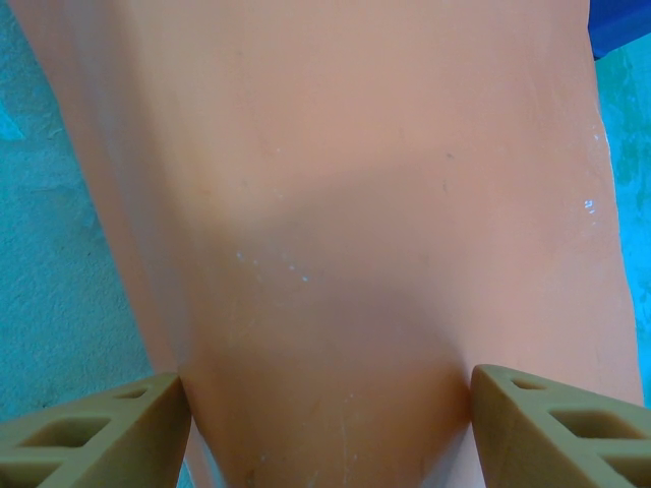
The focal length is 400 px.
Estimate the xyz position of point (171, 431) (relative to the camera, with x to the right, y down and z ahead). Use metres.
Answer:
(-0.032, 0.041, 0.085)

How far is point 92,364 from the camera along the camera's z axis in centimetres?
10.6

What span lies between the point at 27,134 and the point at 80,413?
0.07 meters

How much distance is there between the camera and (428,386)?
86 mm

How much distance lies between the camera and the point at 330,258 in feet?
0.25

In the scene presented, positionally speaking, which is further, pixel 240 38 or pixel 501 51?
pixel 501 51

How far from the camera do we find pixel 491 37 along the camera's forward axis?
0.10 meters

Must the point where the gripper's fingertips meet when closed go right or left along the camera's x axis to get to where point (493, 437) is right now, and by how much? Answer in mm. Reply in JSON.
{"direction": "right", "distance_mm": 35}

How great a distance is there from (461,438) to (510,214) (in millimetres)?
58

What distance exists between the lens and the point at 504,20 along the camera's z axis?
10.9 cm

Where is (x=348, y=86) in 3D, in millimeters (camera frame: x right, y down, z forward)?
(5, -31, 79)

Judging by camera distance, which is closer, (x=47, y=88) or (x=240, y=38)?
(x=240, y=38)

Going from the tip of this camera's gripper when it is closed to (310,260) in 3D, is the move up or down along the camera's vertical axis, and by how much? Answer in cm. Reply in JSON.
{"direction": "up", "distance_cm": 3.1}

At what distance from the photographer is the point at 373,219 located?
0.264 ft

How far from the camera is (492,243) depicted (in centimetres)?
10.1

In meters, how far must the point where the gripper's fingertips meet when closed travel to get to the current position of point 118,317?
0.06

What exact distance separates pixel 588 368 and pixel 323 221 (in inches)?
4.21

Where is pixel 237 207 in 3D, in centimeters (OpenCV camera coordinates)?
(-1.4, -0.6, 6.9)

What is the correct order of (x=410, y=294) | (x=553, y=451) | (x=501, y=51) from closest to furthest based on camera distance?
(x=553, y=451), (x=410, y=294), (x=501, y=51)

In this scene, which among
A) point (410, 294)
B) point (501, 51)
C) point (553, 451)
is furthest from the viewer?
point (501, 51)

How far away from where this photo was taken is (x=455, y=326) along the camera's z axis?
0.09 metres

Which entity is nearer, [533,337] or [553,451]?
[553,451]

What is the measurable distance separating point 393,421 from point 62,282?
3.51 inches

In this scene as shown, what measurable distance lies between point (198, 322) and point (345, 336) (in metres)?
0.03

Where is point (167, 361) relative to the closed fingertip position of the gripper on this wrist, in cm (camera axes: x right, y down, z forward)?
(-4.4, 0.0, 1.8)

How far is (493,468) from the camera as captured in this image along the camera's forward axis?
0.08 metres
